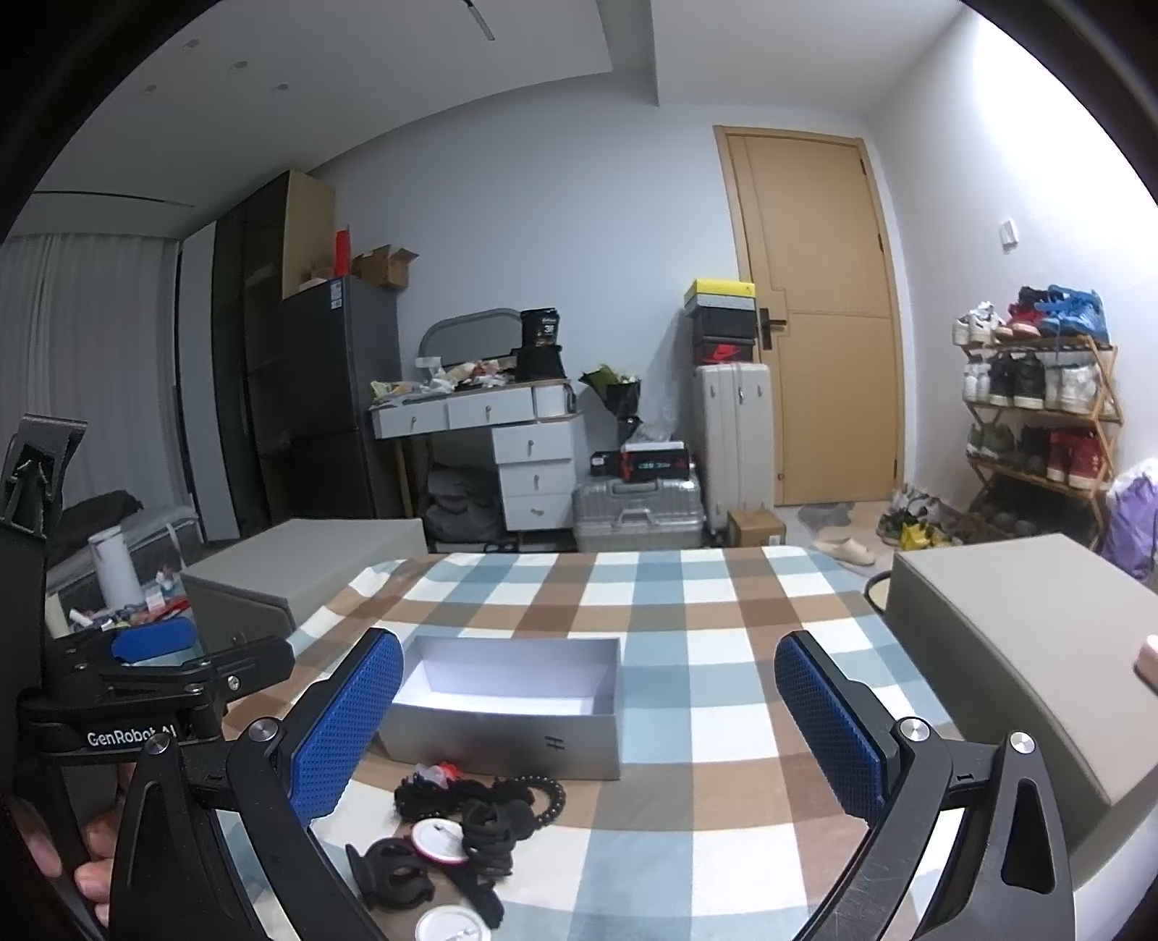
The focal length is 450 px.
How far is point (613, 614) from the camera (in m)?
0.51
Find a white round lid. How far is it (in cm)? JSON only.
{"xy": [436, 837], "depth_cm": 20.1}
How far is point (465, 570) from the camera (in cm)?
66.9
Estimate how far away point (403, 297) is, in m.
2.18
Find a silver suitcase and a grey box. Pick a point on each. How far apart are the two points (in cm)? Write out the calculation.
Silver suitcase: at (657, 514), depth: about 158.4 cm
Grey box: at (492, 733), depth: about 26.4 cm
Difference across the image: about 32.0 cm
Depth difference = 158.4 - 26.4 = 132.0 cm
Total distance = sqrt(difference across the image^2 + depth difference^2) = sqrt(32.0^2 + 132.0^2) = 135.8 cm
